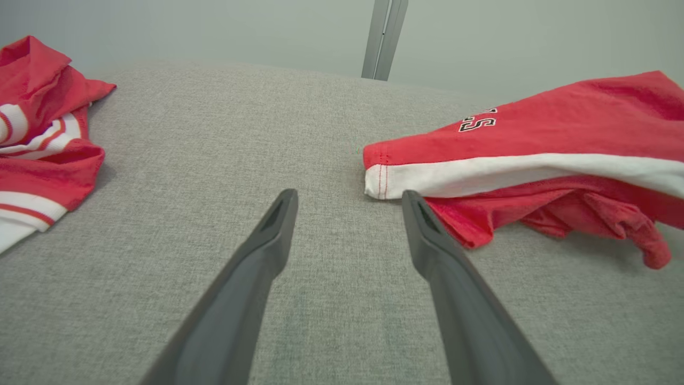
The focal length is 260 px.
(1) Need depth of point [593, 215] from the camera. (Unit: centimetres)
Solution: It's 16.7 cm away.
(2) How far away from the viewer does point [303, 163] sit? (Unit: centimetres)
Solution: 21.0 cm, roughly.
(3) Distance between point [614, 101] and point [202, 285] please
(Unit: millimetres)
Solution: ~292 mm
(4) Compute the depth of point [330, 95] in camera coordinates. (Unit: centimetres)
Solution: Its depth is about 30.7 cm.
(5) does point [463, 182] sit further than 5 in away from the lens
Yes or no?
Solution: yes
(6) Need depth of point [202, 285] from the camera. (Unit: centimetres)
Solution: The depth is 13.8 cm.
